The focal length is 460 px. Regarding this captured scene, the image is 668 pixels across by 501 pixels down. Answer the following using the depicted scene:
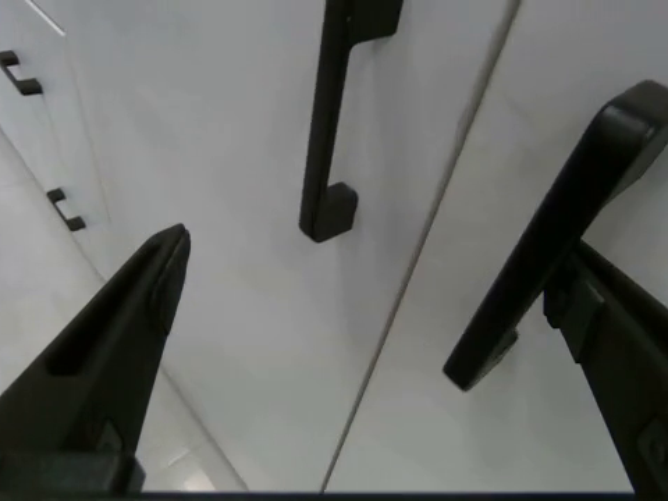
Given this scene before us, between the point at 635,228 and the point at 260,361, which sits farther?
the point at 260,361

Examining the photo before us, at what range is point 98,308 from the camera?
8.9 cm

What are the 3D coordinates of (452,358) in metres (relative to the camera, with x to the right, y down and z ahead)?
(0.032, 0.030, 0.123)

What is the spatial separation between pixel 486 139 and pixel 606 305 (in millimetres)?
51

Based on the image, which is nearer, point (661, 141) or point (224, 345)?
point (661, 141)

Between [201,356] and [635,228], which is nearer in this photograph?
[635,228]

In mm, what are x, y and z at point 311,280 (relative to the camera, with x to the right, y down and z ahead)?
(-12, 15, 218)

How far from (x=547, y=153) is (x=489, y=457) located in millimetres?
116

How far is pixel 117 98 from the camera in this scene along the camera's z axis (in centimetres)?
34.0

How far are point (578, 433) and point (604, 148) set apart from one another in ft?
0.308

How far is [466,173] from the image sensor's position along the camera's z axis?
12.7 cm

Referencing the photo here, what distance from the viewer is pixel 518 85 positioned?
106 millimetres

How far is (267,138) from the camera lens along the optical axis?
19.9 cm

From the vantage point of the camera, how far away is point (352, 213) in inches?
6.78

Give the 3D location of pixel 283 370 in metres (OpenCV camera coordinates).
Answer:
(-0.034, 0.079, 0.293)

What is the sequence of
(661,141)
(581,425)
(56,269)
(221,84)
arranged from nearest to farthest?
1. (661,141)
2. (581,425)
3. (221,84)
4. (56,269)

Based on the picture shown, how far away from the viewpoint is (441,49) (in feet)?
0.389

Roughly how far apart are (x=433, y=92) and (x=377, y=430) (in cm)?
16.8

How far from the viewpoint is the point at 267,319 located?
0.915 ft

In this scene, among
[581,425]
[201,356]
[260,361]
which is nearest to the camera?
[581,425]

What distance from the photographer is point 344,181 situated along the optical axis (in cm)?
17.0

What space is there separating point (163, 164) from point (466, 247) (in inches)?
9.79

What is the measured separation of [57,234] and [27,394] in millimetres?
996
